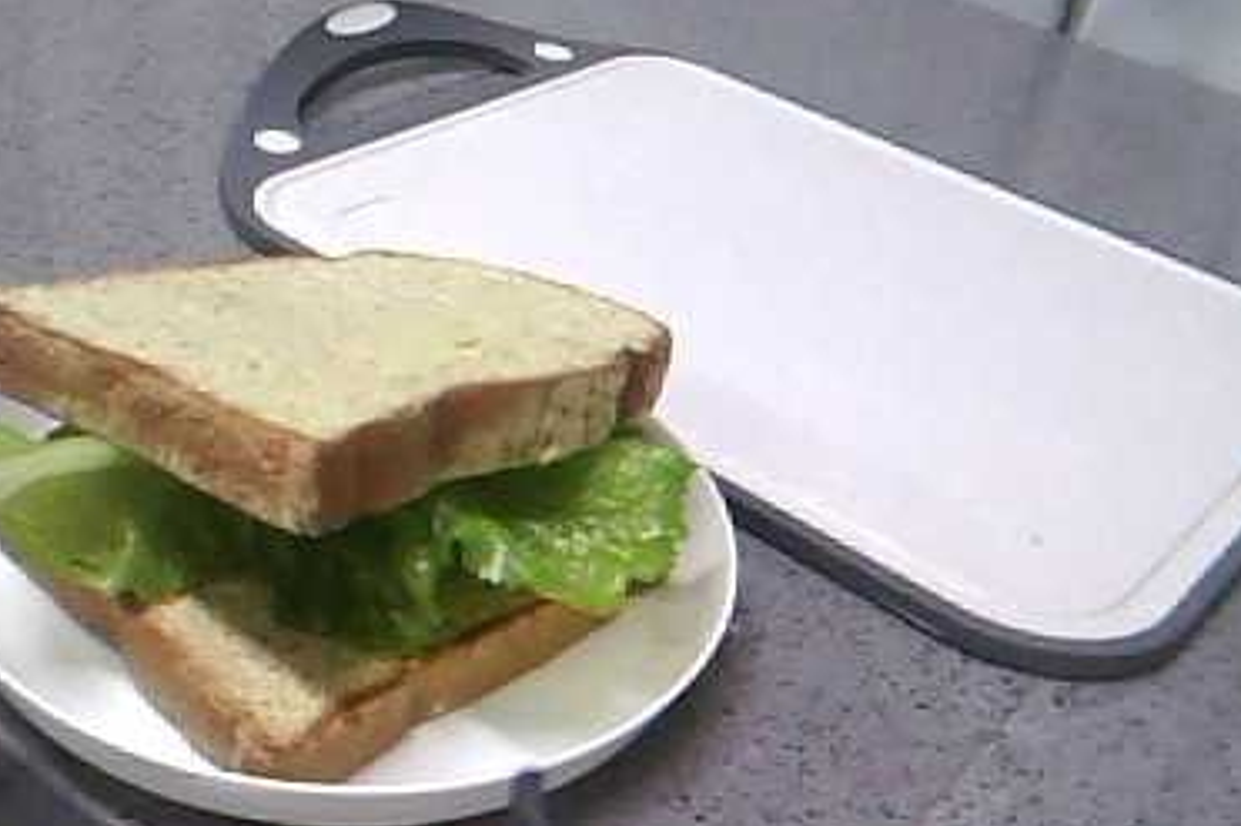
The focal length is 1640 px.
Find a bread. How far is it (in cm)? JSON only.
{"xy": [316, 386], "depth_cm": 31.6}
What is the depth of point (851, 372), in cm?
48.3
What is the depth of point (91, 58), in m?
0.614
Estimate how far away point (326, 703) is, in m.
0.322
